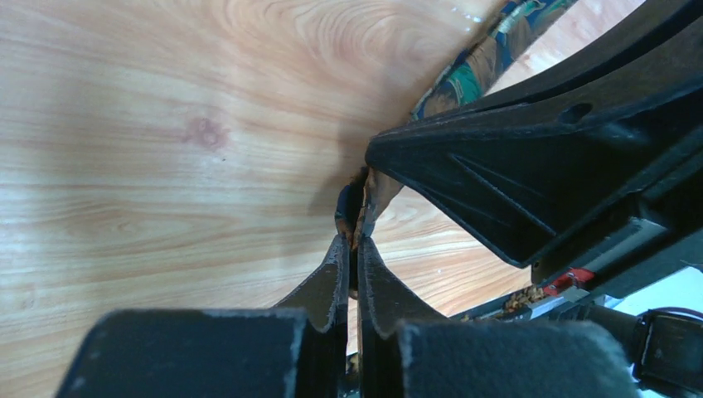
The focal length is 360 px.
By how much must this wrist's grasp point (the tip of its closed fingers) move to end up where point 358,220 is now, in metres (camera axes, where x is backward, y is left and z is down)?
(-0.009, -0.002, -0.010)

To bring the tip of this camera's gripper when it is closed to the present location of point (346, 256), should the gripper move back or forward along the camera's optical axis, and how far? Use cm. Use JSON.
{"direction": "back", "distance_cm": 3.3}

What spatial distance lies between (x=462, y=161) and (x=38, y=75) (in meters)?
0.138

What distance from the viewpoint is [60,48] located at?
0.106 m

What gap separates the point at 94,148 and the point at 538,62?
32.4cm

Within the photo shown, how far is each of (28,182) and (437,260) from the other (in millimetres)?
214

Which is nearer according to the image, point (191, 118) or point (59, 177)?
point (59, 177)

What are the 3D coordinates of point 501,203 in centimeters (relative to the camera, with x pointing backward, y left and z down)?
(-13.8, -5.5, 0.1)

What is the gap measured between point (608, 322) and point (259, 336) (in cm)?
52.9

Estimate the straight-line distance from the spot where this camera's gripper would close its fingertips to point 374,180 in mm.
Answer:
41

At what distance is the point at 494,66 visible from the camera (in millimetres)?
238

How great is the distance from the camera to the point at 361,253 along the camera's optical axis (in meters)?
0.120

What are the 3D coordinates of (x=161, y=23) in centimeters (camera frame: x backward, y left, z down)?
(-12.1, 6.7, -6.1)

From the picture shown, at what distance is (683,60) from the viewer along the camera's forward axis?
8.6 centimetres

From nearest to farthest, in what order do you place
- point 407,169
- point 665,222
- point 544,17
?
1. point 665,222
2. point 407,169
3. point 544,17

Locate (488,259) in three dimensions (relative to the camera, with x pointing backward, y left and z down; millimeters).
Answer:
(-295, -108, 47)

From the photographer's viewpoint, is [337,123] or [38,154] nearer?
[38,154]

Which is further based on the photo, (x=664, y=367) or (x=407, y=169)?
(x=664, y=367)

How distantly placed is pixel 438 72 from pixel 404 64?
0.031m

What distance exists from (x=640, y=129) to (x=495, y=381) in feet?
0.326

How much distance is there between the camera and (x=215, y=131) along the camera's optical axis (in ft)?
0.454

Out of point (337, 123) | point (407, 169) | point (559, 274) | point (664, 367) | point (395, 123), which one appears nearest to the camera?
point (559, 274)

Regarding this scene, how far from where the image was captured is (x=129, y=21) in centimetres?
11.6

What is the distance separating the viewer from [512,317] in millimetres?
351

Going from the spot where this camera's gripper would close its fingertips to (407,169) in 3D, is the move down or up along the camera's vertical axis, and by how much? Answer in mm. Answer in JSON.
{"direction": "up", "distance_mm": 31}

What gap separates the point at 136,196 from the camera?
0.124 m

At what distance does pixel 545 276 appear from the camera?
13.2cm
